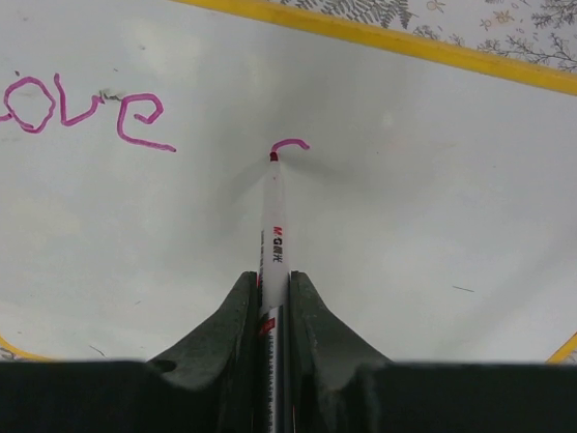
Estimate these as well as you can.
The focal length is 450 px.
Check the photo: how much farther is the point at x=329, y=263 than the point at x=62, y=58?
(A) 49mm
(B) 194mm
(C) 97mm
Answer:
A
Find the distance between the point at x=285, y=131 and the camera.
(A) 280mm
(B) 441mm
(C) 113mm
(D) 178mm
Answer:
D
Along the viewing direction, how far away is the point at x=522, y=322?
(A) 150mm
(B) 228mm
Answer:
B
